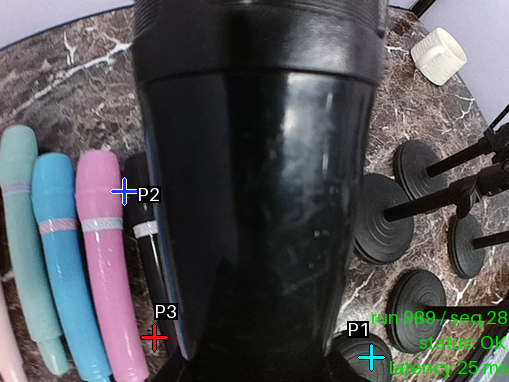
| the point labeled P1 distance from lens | 9 inches |
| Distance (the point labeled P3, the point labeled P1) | 9 inches |
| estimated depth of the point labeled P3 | 8 inches |
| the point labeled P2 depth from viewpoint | 8 inches |
